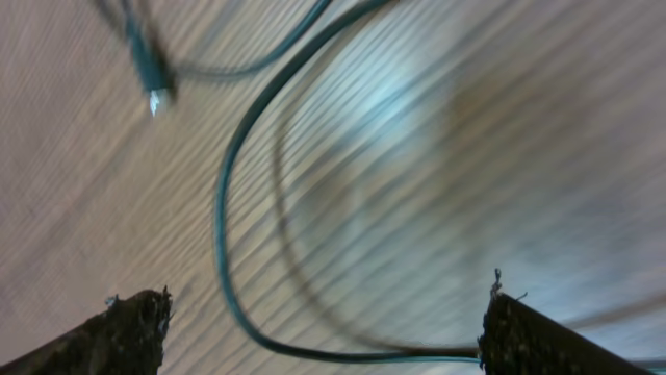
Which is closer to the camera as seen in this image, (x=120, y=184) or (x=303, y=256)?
(x=303, y=256)

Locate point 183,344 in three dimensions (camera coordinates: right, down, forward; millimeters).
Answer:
(-96, 104, 220)

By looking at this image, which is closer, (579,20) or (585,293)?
(579,20)

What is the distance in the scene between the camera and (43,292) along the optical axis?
247 mm

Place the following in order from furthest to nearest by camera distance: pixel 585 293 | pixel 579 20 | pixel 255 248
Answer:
pixel 255 248, pixel 585 293, pixel 579 20

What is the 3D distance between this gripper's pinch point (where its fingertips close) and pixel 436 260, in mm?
83

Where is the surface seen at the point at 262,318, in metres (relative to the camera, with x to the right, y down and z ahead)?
(-0.039, 0.077, 0.197)

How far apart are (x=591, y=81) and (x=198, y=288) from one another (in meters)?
0.221

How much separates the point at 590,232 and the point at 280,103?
14.7 centimetres

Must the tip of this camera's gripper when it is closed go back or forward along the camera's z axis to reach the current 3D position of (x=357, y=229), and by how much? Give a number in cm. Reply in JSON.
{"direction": "forward", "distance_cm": 7.3}

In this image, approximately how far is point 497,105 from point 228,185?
0.443 feet

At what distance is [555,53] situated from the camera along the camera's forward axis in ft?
0.421

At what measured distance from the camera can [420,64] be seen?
0.465 feet

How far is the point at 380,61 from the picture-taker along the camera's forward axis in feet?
0.478

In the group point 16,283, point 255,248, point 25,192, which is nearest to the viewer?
point 255,248

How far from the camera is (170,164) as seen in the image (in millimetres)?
188

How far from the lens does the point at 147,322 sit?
0.268ft

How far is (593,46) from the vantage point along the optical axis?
4.90 inches

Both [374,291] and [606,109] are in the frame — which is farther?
[374,291]

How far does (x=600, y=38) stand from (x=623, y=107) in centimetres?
2.8

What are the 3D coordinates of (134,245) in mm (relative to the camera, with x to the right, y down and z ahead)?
(-123, 37, 211)

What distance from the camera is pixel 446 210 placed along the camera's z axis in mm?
153

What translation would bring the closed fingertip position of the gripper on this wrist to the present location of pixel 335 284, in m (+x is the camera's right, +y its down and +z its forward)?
(0.003, 0.017, 0.083)

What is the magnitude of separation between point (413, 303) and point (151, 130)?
16.8 cm

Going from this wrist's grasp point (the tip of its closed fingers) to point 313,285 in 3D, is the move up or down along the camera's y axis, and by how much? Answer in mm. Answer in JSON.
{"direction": "down", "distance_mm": 19}

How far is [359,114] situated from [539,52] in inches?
2.92

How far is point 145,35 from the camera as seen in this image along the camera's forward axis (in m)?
0.173
